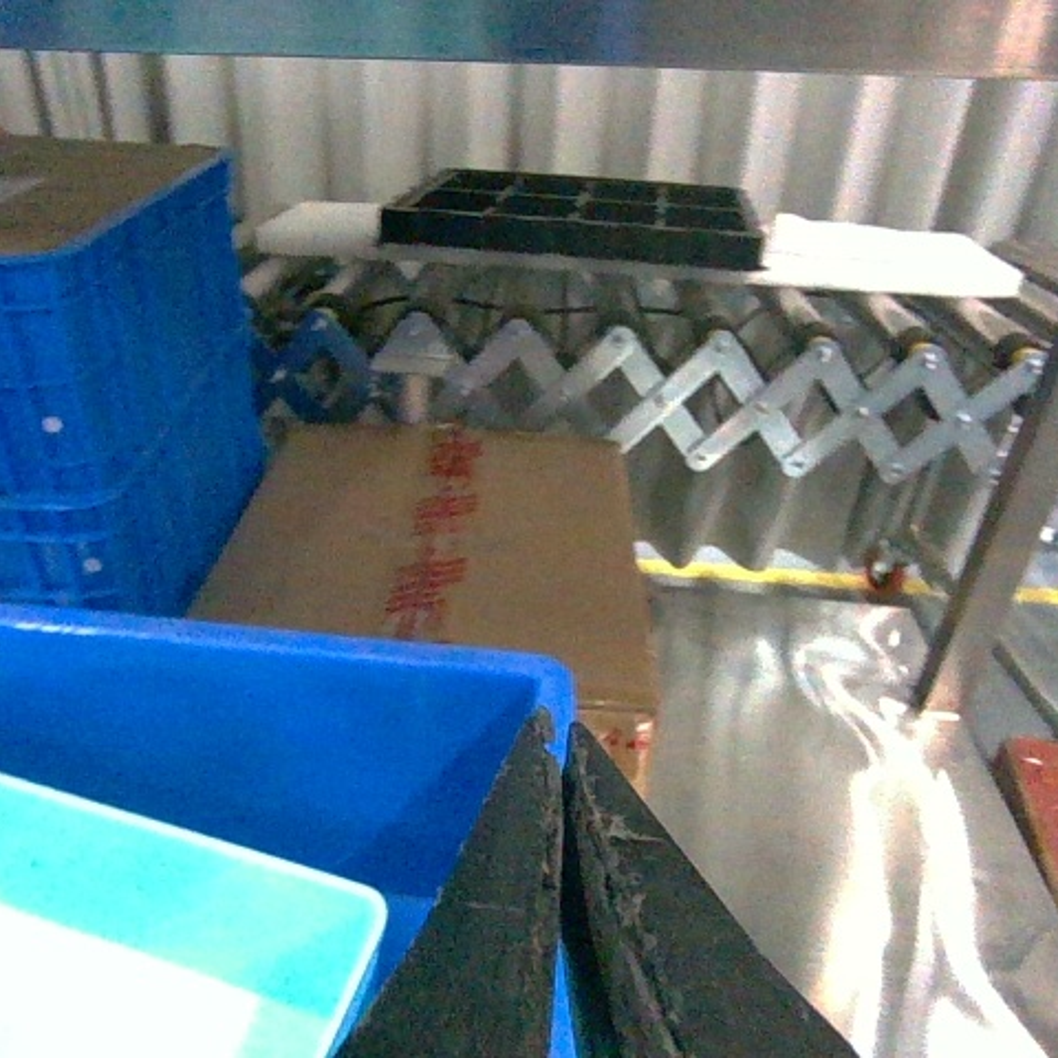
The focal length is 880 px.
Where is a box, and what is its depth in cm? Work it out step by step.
Location: (433, 534)
Edge pixels: (256, 494), (645, 592)
Size in pixels = sqrt((645 - 256)**2 + (592 - 494)**2) = 401 px
Actual size ~ 39.9 cm
Distance = focal length * actual size / size in pixels = 880 * 39.9 / 401 = 87.6 cm
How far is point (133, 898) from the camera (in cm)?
44.5
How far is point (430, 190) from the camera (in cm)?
121.7
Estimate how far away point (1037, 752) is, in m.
0.94
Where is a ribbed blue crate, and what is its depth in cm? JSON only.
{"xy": [133, 545], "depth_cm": 63.7}
